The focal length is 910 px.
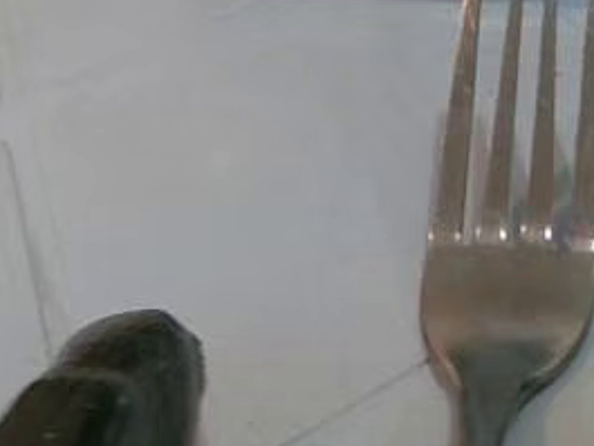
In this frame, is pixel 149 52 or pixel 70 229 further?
pixel 149 52

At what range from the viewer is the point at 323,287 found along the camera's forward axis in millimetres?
135

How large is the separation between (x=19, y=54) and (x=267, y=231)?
86mm

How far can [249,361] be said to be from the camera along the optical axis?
12.6cm

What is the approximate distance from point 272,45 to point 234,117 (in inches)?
0.63

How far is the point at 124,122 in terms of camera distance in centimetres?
17.8

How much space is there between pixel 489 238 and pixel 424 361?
2.2cm

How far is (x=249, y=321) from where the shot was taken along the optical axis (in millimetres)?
133

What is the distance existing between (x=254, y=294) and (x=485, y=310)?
0.037 meters

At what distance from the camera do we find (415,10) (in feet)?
0.588

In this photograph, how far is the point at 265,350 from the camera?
0.419 feet

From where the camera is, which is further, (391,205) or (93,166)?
(93,166)

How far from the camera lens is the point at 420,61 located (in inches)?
7.00

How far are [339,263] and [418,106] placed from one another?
0.042m

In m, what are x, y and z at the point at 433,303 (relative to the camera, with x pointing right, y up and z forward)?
(0.018, -0.011, 0.121)

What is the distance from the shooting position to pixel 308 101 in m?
0.180

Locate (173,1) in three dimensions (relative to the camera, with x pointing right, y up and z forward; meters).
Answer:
(-0.027, 0.050, 0.212)

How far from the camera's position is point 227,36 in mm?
191

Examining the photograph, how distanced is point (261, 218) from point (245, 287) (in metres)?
0.018

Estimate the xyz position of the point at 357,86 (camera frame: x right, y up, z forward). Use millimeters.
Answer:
(12, 26, 179)
